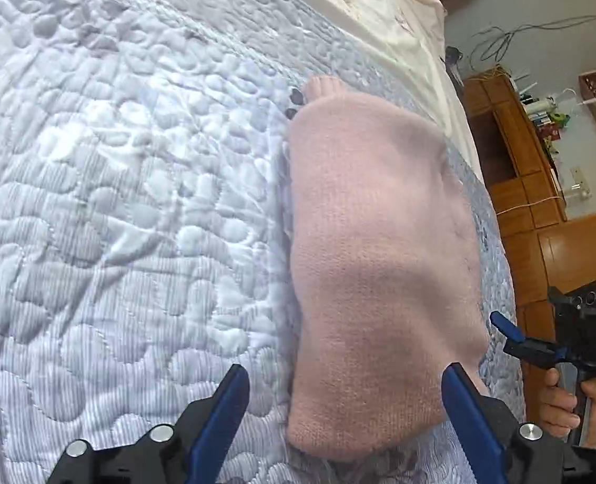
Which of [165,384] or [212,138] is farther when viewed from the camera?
[212,138]

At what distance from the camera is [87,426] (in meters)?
0.09

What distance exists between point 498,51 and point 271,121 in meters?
2.21

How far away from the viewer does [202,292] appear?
0.15m

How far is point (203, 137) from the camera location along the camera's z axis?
18.6 cm

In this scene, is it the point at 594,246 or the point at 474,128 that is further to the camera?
the point at 474,128

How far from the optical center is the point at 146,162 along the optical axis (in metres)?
0.15

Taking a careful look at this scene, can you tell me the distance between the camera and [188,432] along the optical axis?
0.246 feet

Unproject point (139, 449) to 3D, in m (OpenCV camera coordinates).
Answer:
(-0.044, 0.051, 0.064)

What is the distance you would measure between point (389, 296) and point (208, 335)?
9.5 cm

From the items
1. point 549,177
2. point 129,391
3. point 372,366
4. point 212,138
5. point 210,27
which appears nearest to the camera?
point 129,391

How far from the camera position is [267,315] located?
0.17m

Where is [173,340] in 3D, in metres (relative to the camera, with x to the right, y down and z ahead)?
(-0.057, 0.042, 0.132)

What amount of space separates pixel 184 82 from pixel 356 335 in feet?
0.64

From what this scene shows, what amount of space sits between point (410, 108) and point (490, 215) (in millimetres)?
362

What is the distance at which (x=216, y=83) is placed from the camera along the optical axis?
8.41 inches

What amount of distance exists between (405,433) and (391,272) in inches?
3.81

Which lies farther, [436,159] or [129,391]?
[436,159]

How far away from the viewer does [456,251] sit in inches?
9.45

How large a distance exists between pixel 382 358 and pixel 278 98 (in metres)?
0.22

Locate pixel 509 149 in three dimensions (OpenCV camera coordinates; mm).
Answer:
(1191, -585, 1530)

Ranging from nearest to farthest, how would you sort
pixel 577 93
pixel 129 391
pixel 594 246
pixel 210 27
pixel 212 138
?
pixel 129 391 → pixel 212 138 → pixel 210 27 → pixel 594 246 → pixel 577 93

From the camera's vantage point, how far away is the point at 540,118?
180.6 cm
